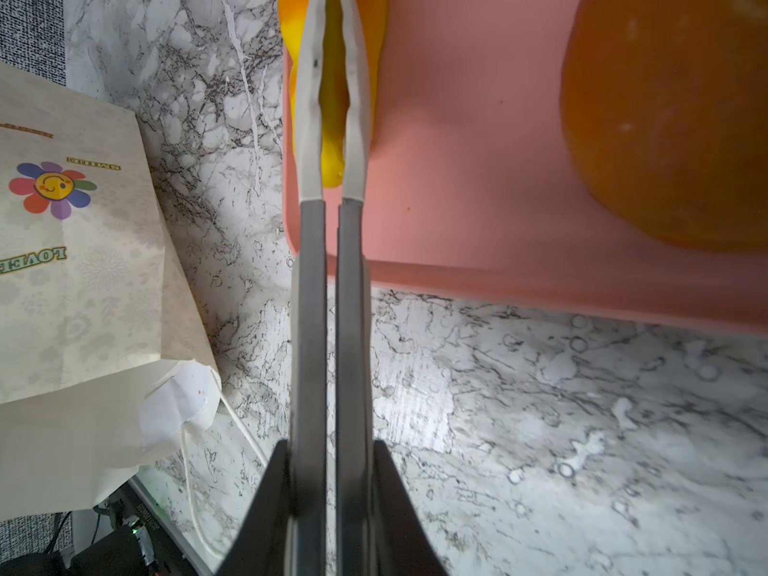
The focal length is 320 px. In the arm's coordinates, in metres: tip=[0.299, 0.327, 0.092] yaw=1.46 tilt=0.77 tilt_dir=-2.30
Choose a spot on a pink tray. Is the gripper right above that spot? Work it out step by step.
Pink tray: at (486, 222)
Spot straight below the gripper: (432, 381)
Gap right in the image ≈ 0.024 m
Gap up in the image ≈ 0.070 m
Image right, in the arm's axes = (cos(yaw), sin(yaw)) = (cos(1.46), sin(1.46)) = (0.111, 0.994)
Image up, in the arm's axes = (-sin(yaw), cos(yaw)) = (-0.994, 0.111)
Move = gap right · image right + gap up · image up = 0.024 · (0.111, 0.994) + 0.070 · (-0.994, 0.111) = (-0.067, 0.032) m
Target = tip + move = (0.299, 0.327) + (-0.067, 0.032) = (0.232, 0.359) m
Length of the move = √((-0.067)² + 0.032²) = 0.074 m
Lined up (within 0.02 m)? 0.074 ≥ 0.02, so no
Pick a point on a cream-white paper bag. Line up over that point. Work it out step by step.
Cream-white paper bag: at (44, 317)
Spot straight below the gripper: (432, 381)
Gap right in the image ≈ -0.173 m
Gap up in the image ≈ 0.026 m
Image right, in the arm's axes = (cos(yaw), sin(yaw)) = (cos(1.46), sin(1.46)) = (0.111, 0.994)
Image up, in the arm's axes = (-sin(yaw), cos(yaw)) = (-0.994, 0.111)
Move = gap right · image right + gap up · image up = -0.173 · (0.111, 0.994) + 0.026 · (-0.994, 0.111) = (-0.045, -0.169) m
Target = tip + move = (0.299, 0.327) + (-0.045, -0.169) = (0.254, 0.158) m
Length of the move = √((-0.045)² + (-0.169)²) = 0.175 m
Already lined up (within 0.02 m)? 0.175 ≥ 0.02, so no
